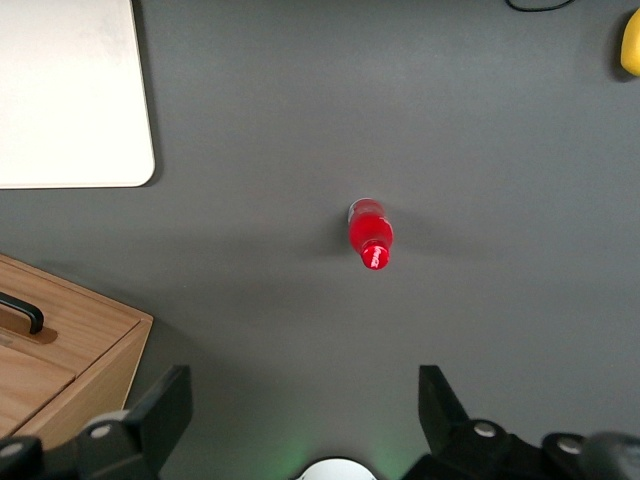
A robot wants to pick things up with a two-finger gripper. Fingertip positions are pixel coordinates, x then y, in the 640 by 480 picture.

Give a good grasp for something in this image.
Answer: [[341, 252], [404, 235]]

